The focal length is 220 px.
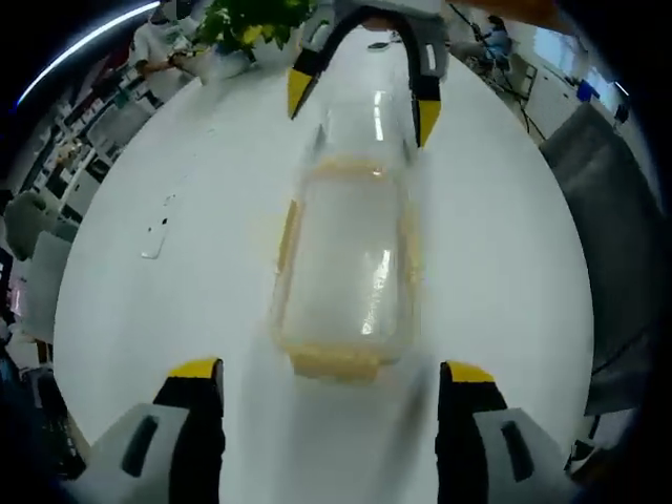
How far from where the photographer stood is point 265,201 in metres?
0.222

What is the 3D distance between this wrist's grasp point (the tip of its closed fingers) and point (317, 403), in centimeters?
6.1

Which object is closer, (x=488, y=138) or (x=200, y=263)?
(x=200, y=263)

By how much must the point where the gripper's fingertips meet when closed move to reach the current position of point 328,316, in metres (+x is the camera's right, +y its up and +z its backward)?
(-0.002, 0.007, -0.043)

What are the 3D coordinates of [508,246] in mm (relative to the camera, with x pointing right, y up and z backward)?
(172, 13, -169)

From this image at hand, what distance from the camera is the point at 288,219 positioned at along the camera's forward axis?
20.7 cm

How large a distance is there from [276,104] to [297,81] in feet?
0.778

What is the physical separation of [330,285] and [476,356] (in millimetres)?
135

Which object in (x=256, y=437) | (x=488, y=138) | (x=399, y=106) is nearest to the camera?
(x=256, y=437)

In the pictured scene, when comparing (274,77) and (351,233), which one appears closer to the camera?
(351,233)

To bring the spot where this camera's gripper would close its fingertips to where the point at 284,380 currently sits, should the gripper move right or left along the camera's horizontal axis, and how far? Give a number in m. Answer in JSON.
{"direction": "left", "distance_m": 0.036}

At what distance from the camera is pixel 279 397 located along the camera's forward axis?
0.476ft

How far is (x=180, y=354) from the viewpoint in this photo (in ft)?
0.543

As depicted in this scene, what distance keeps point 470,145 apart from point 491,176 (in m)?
0.059

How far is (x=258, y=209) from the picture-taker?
21.9 cm

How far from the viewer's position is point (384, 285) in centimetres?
17.2

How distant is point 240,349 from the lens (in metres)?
0.164

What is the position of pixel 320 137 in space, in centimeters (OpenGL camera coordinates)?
(-1.7, 15.8, -25.6)

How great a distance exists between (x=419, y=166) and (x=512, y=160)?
0.163 metres

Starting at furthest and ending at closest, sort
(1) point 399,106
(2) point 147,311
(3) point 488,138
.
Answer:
(1) point 399,106, (3) point 488,138, (2) point 147,311

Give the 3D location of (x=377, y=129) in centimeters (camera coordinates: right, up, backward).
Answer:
(5.6, 17.0, -25.1)

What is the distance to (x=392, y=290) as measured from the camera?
0.169 m

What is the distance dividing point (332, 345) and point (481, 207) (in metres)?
0.197

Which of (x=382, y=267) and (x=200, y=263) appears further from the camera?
(x=200, y=263)

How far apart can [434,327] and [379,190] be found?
136mm

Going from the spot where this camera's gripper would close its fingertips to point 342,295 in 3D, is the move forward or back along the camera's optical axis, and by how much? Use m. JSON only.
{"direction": "forward", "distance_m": 0.048}

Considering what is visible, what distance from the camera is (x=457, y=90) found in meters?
0.299
